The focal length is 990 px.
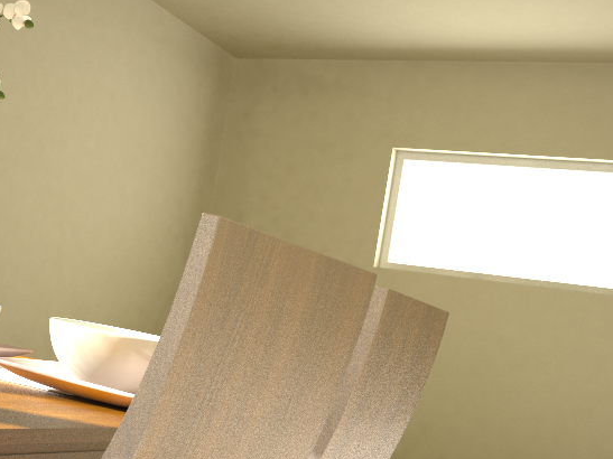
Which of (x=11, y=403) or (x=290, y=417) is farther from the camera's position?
(x=11, y=403)

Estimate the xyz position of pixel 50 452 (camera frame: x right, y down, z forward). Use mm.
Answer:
(-282, 247, 1070)

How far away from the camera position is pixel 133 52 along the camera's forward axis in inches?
254

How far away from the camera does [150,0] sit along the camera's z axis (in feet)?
21.6

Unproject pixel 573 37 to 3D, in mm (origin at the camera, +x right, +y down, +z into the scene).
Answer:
(1580, -1138, 6156)

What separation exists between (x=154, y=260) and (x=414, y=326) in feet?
18.3

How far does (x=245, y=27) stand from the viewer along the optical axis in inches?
271

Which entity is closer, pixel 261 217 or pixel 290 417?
pixel 290 417

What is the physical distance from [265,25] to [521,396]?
2.96 meters

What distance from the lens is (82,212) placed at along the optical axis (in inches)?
241

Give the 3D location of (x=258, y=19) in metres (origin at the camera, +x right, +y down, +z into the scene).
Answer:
(-0.32, -1.39, 6.67)

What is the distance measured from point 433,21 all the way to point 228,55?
1.90m

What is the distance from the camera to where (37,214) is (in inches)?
226

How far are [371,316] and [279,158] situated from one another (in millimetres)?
6114

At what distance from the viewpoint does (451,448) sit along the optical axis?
6494mm

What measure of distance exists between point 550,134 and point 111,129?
282 cm

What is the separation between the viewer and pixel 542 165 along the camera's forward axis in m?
6.68

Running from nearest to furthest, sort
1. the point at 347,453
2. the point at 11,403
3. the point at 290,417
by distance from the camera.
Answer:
the point at 290,417
the point at 11,403
the point at 347,453

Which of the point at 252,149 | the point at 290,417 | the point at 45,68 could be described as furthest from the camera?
the point at 252,149

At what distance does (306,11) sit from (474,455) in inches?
119

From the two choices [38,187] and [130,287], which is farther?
[130,287]

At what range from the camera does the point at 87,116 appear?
240 inches

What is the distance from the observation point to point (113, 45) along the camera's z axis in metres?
6.26
